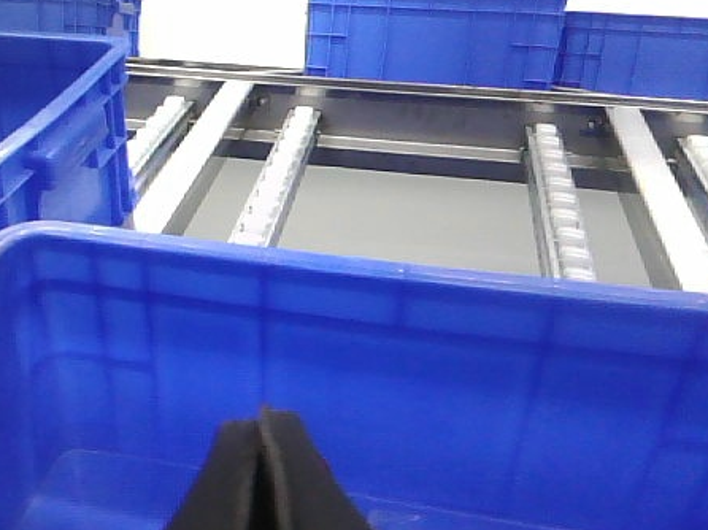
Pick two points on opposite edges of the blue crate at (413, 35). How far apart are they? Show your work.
Real size ~ 41.8 cm
Opposite edges: (308, 31), (557, 42)
Size in the image = sqrt((557 - 308)**2 + (42 - 31)**2) = 249 px
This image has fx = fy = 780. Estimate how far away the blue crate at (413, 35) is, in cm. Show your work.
Distance = focal length * real size / size in the image = 780 * 41.8 / 249 = 130.9 cm
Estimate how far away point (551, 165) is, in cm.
89.9
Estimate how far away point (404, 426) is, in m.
0.426
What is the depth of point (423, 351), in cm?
39.6
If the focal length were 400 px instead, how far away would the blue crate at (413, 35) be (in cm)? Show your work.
Distance = focal length * real size / size in the image = 400 * 41.8 / 249 = 67.1 cm
